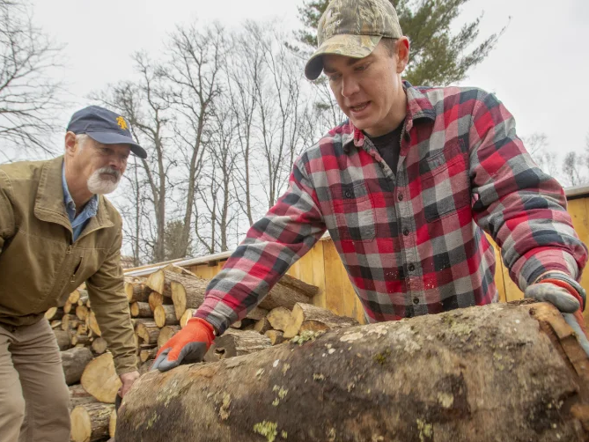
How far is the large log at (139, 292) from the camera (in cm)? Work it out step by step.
Endpoints: (125, 291), (150, 291)
Physical span ≈ 26.7 cm
Span in pixels = 150 - 125 = 25 px
Focal length ≈ 410 px
Distance from the camera = focal length × physical span / span in pixels = 410 × 26.7 / 25 = 437.9 cm
